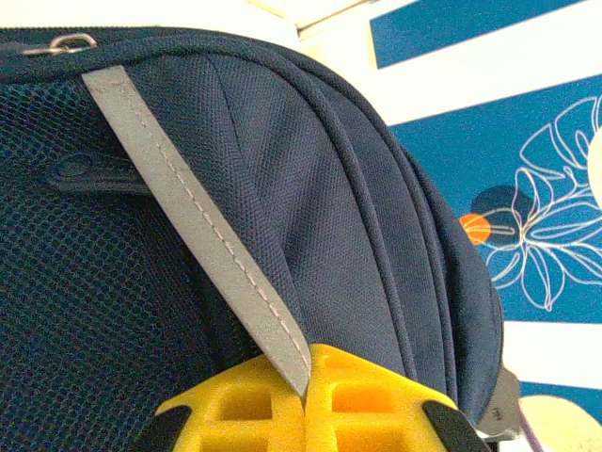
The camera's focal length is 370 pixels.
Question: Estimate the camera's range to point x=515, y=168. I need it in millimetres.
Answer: 655

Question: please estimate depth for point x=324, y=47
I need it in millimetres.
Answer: 783

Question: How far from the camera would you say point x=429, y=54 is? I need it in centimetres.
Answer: 68.7

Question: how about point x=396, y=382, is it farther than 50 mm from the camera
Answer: Yes

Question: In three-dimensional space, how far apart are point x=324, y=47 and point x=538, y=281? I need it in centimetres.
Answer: 62.5

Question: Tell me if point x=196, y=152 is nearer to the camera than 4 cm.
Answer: No

